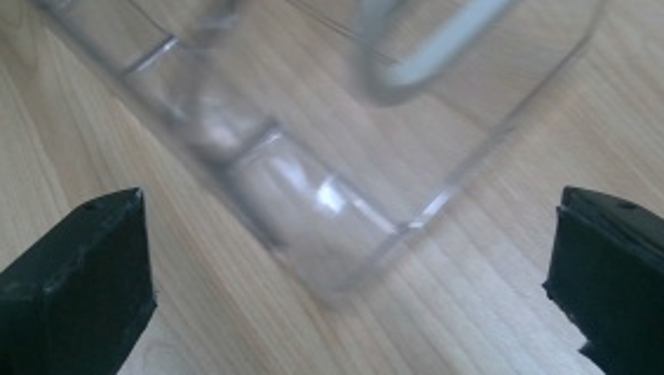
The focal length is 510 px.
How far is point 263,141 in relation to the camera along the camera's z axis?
8.79 inches

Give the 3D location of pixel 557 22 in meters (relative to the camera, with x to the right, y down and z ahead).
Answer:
(0.098, -0.073, 0.227)

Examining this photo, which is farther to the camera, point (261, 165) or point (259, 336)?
point (261, 165)

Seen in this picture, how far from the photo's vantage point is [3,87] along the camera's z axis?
0.265 meters

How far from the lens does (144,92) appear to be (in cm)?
24.7

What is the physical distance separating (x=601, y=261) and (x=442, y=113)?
0.140 meters

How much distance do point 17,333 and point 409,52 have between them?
202 millimetres

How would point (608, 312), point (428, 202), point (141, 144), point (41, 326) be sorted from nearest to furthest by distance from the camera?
1. point (41, 326)
2. point (608, 312)
3. point (428, 202)
4. point (141, 144)

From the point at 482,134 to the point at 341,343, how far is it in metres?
0.099

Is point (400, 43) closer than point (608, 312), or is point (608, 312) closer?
point (608, 312)

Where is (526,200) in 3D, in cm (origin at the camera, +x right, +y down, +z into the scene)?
(7.3, 0.5, 19.4)

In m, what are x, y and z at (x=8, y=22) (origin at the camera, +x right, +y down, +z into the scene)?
(-0.190, -0.097, 0.288)

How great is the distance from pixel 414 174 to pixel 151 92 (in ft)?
0.442

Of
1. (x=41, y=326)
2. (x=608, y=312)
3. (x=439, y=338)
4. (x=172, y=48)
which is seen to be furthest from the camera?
(x=172, y=48)

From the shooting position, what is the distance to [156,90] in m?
0.246

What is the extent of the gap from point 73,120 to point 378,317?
0.177m

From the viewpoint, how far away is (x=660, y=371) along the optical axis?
7.2 centimetres

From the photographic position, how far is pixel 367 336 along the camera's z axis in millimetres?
181

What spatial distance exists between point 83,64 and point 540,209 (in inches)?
9.14

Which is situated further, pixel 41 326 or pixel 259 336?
pixel 259 336

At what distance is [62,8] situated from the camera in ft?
0.935

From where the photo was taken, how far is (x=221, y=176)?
219mm

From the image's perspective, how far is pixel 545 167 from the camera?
0.199 metres
